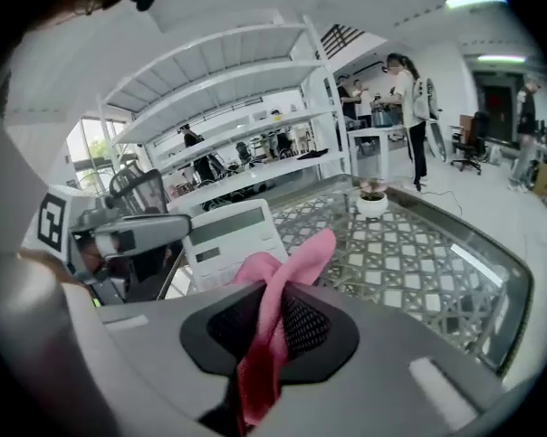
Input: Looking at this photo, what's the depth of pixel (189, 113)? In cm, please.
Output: 103.7 cm
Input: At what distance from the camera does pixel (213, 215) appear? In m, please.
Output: 0.151 m
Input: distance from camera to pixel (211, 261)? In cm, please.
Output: 14.5 cm
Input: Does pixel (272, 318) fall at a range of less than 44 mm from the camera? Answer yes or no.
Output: no
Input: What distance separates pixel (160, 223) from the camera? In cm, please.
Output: 11.6 cm
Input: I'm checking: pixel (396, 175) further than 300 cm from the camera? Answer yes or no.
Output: no
